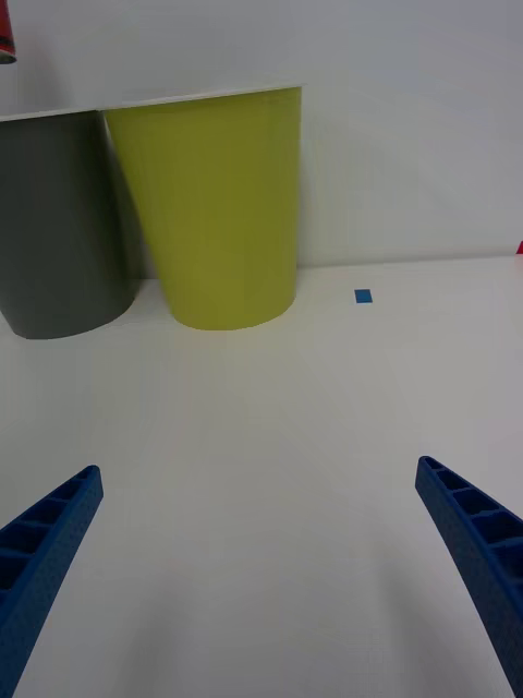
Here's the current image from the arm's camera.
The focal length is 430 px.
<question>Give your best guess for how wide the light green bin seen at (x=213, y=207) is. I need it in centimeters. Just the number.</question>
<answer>16.9</answer>
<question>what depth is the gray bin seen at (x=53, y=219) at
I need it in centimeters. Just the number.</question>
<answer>45.6</answer>
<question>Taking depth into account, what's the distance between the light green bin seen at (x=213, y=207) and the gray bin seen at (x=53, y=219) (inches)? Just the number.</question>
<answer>7.2</answer>
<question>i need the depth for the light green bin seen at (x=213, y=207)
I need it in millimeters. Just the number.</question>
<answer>408</answer>
